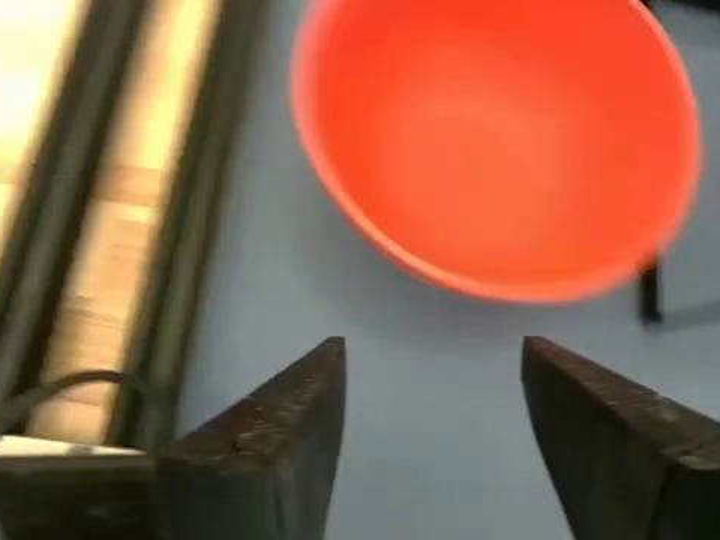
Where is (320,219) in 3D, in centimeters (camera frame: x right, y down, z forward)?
(-1.9, -2.4, 23.7)

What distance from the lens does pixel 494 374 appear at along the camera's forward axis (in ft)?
0.745

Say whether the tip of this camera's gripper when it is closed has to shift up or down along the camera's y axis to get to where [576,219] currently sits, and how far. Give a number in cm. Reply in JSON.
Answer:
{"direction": "up", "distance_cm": 4.2}

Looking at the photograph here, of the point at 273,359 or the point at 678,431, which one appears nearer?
the point at 678,431

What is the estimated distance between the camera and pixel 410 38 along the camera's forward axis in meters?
0.206

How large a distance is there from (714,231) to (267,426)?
286 millimetres

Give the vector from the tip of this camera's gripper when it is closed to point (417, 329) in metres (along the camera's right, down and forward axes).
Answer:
(0.010, 0.008, 0.120)

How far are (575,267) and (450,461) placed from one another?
0.103 metres

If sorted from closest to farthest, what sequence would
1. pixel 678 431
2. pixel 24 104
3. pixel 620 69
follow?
pixel 678 431
pixel 620 69
pixel 24 104

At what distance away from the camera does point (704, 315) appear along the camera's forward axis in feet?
0.800

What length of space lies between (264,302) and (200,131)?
84 mm

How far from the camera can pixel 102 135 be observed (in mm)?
227

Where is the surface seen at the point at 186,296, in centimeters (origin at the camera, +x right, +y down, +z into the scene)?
(-7.4, 1.1, 21.4)

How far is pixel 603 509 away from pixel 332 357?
0.052m

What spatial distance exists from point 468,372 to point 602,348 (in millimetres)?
71

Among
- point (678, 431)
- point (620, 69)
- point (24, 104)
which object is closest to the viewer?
point (678, 431)

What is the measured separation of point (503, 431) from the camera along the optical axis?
0.727ft

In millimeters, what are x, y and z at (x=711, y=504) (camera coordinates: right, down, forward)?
(38, 25, 49)

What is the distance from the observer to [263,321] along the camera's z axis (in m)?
0.223

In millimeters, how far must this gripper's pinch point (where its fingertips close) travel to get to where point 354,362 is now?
118

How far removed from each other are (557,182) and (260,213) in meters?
0.138

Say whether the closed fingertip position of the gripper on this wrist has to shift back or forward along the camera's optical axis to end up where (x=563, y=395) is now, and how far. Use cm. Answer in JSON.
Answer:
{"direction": "back", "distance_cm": 2.5}

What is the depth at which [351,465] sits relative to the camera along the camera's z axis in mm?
213

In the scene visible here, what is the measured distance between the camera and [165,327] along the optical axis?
0.209 metres

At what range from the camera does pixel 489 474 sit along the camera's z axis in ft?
0.711

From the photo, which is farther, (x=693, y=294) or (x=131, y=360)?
(x=693, y=294)

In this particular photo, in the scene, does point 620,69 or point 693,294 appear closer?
point 620,69
